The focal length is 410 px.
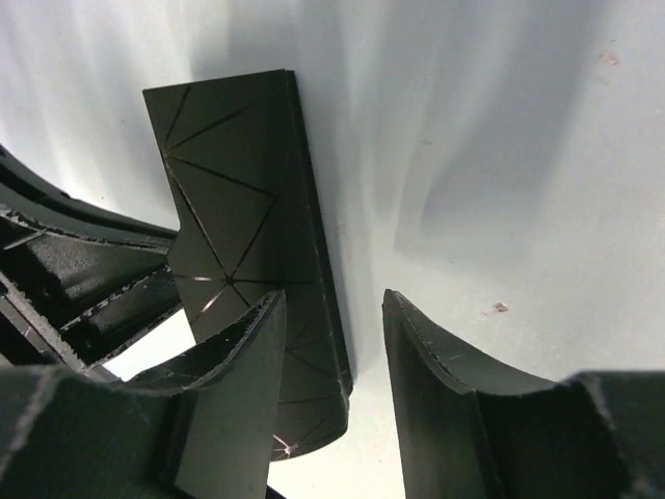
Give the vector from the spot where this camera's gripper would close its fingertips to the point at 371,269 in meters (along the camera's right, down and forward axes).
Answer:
(0.016, -0.009, 0.033)

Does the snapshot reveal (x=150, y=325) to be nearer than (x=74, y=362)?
No

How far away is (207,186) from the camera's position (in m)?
0.165

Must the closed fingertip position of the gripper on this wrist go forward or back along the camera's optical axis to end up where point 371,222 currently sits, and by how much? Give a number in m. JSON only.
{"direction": "forward", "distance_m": 0.023}

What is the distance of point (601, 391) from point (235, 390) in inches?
2.42

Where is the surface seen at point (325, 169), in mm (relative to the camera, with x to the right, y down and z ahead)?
(-5, -35, 173)

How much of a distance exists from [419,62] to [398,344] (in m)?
0.092

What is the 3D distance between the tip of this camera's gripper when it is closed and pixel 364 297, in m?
0.044

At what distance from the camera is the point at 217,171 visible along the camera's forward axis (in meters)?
0.162

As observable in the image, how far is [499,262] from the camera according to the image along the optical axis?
14.9 centimetres

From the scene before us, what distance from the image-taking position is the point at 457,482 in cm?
6.8

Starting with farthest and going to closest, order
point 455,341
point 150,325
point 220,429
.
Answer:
point 150,325
point 455,341
point 220,429

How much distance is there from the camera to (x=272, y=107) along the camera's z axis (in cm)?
15.4

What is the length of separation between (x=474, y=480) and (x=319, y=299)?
0.123 m

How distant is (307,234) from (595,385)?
0.142 m

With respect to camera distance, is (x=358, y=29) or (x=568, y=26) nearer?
(x=568, y=26)

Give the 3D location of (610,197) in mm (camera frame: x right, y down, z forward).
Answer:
(83, -17, 122)

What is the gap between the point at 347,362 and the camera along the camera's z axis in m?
0.212

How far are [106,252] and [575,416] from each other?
0.615 feet

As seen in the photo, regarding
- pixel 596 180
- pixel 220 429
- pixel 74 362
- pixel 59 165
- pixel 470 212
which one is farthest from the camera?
pixel 59 165

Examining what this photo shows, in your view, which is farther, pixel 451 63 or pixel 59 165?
pixel 59 165

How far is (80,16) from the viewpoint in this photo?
216 mm

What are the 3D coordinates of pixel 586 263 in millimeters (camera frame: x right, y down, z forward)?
(83, 4, 134)

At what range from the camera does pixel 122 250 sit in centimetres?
18.1

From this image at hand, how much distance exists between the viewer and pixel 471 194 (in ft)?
0.474

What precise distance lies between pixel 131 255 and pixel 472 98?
0.155m

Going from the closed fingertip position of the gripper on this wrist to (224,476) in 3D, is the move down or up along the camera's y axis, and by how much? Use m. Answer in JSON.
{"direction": "down", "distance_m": 0.025}
